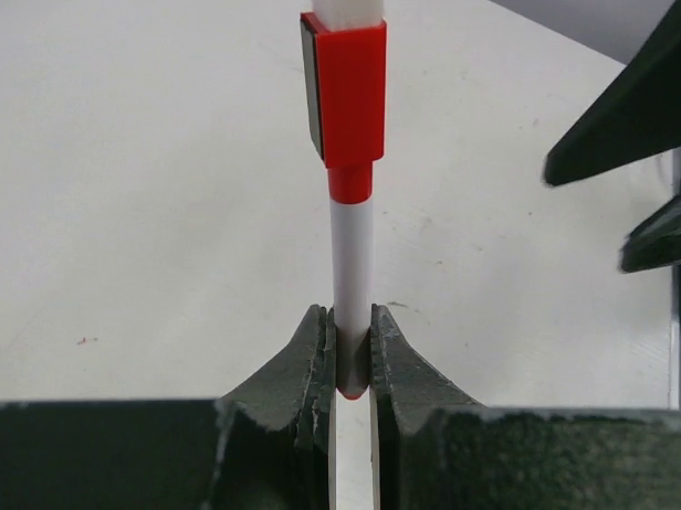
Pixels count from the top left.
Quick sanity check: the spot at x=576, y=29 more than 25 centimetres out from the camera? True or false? True
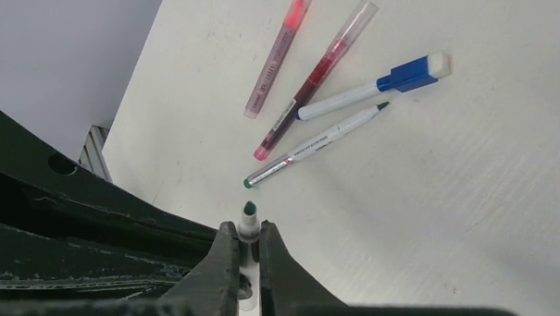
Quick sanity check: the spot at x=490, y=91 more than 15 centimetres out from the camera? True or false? True
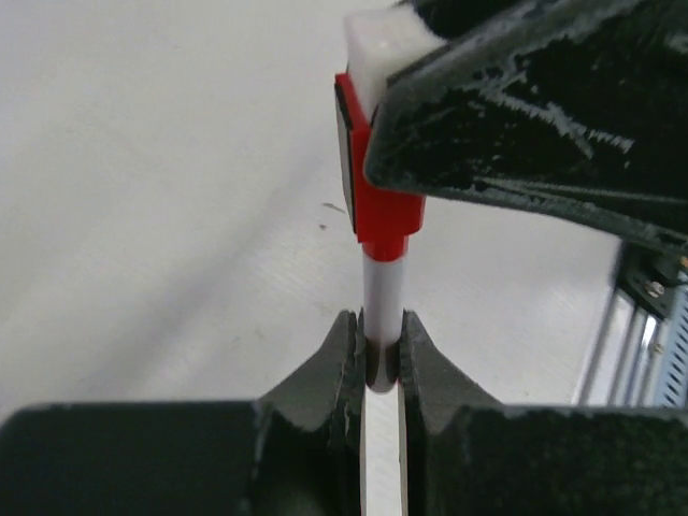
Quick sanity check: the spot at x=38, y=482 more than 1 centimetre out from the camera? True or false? True
